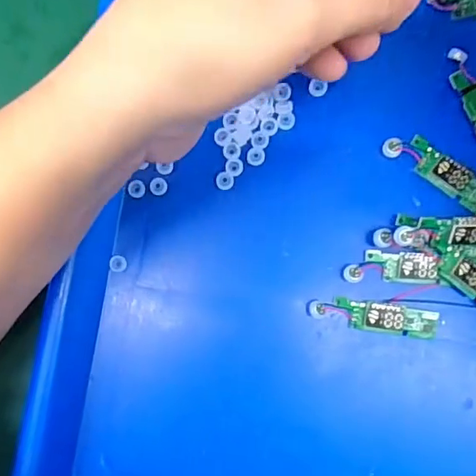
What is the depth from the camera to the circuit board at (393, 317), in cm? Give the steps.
Opposite edges: (334, 305), (439, 321)
Real span across the view ≈ 4.6 cm
Span in pixels = √((439 - 334)² + (321 - 305)²) = 106 px
Focal length ≈ 490 px
Distance = focal length · real span / span in pixels = 490 · 4.6 / 106 = 21.3 cm
